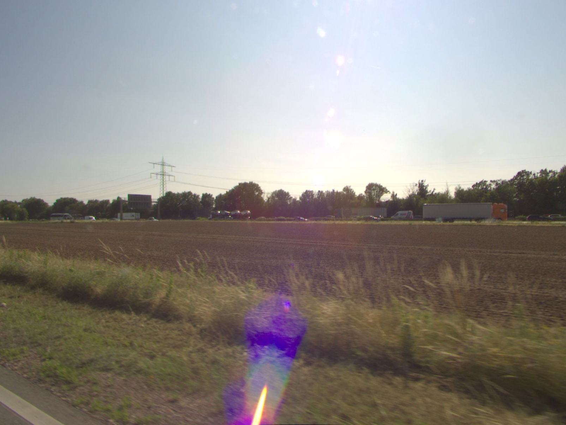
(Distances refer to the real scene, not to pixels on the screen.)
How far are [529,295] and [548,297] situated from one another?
431 millimetres

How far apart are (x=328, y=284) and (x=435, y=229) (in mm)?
46892

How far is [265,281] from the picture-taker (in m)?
11.6

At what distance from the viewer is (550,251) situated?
21375mm

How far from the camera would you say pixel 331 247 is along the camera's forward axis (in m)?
24.2

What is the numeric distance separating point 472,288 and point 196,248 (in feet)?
53.0

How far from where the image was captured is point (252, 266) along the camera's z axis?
1499 cm

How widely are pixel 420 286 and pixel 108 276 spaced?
343 inches

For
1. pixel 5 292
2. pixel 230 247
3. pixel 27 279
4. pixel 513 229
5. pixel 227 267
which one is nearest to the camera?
pixel 5 292

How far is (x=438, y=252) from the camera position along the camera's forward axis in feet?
70.4

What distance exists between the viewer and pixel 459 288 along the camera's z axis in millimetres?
10490

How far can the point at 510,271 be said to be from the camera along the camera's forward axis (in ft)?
45.0

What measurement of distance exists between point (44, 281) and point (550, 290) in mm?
13966

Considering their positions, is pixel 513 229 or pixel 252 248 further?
pixel 513 229

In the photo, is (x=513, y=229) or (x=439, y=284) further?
(x=513, y=229)

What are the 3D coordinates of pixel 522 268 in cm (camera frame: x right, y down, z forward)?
(1028, 232, 1437)

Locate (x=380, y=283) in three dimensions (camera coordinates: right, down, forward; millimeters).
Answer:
(3227, 2266, 11292)

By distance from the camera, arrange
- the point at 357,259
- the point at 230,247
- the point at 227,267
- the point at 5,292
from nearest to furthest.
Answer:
the point at 5,292, the point at 227,267, the point at 357,259, the point at 230,247

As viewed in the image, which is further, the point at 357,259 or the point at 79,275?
the point at 357,259

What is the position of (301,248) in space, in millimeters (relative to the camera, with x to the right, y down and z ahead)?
(1259, 2328, 23098)

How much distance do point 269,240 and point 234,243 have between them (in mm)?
4620

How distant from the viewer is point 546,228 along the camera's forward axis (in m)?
51.4

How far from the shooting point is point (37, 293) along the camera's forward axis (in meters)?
7.92
